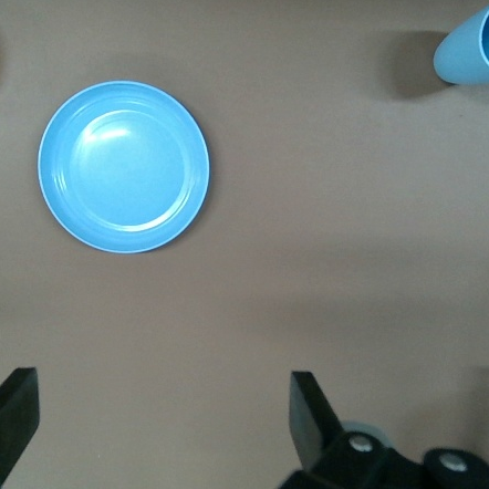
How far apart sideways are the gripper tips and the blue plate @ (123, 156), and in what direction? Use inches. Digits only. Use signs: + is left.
2.9

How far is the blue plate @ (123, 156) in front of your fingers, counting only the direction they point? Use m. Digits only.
0.364

